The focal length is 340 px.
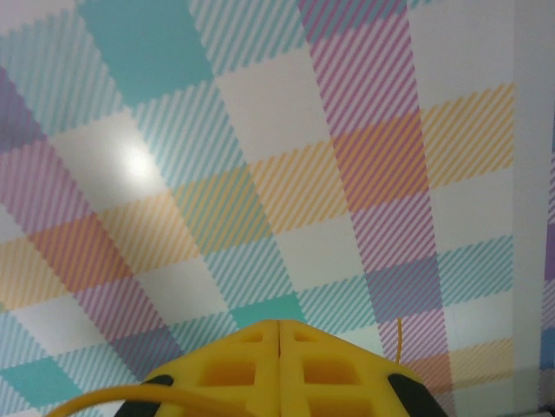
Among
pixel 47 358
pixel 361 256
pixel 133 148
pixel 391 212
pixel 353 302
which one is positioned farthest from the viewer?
pixel 47 358

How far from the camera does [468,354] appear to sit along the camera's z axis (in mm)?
483

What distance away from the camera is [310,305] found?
0.433 meters

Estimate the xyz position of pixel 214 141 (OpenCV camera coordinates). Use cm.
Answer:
(-5.8, -6.7, 33.5)

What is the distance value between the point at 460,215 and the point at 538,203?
0.283 ft

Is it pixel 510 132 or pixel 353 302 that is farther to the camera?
pixel 353 302

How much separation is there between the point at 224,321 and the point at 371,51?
352 mm

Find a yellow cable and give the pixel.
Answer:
[95,402]

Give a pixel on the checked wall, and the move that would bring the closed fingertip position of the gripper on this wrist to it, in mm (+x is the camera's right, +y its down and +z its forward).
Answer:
(260, 174), offset (-15, -72, 259)

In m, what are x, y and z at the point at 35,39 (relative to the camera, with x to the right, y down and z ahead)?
(-0.205, -0.146, 0.290)

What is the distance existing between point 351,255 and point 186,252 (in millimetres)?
192

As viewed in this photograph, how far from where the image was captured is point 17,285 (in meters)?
0.407

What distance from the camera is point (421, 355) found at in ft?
1.575

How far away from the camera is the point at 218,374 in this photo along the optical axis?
7.3 cm

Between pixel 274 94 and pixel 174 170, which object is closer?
pixel 274 94

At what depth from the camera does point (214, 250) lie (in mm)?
392

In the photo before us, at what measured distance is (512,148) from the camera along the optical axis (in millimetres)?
347

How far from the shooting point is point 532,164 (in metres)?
0.356

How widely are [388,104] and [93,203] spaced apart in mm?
319
